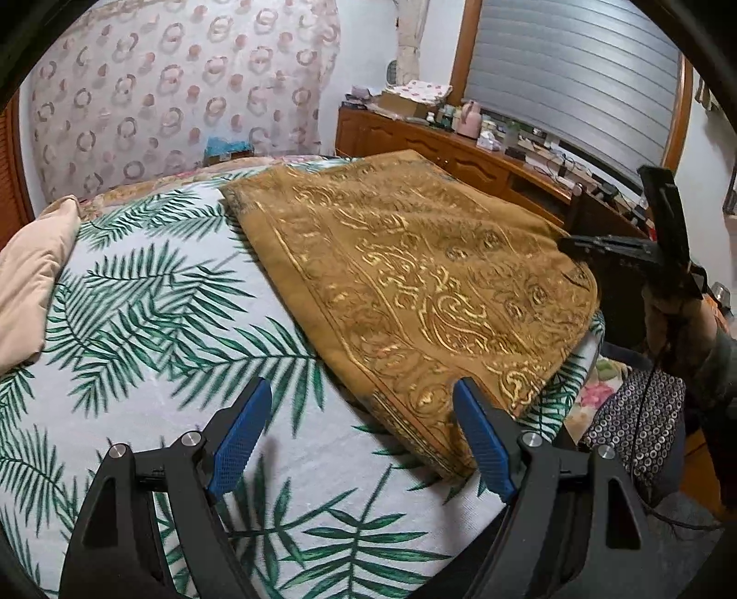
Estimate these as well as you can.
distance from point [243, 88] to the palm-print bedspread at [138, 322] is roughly 2000 mm
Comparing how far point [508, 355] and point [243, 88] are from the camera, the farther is point [243, 88].
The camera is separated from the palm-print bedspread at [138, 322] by 161 mm.
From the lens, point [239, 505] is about 103 mm away.
